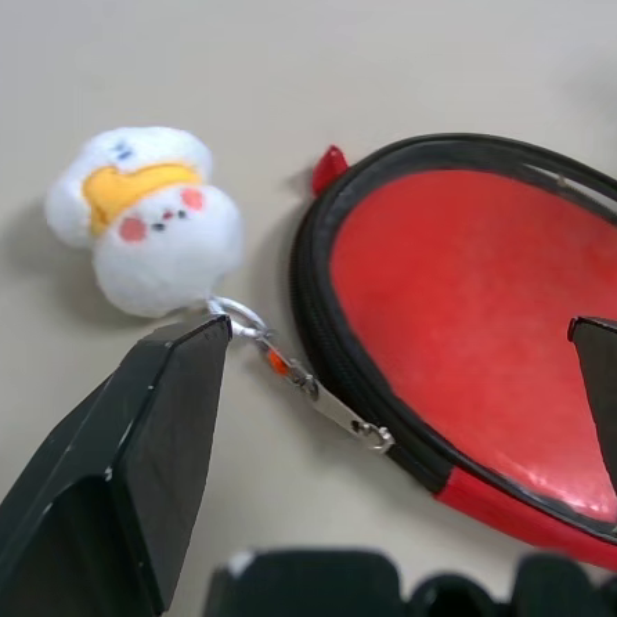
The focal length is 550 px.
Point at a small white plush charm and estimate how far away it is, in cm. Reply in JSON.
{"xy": [137, 201], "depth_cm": 16.7}
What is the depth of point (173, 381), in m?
0.07
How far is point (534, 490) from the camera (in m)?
0.16
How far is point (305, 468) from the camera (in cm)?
16.5
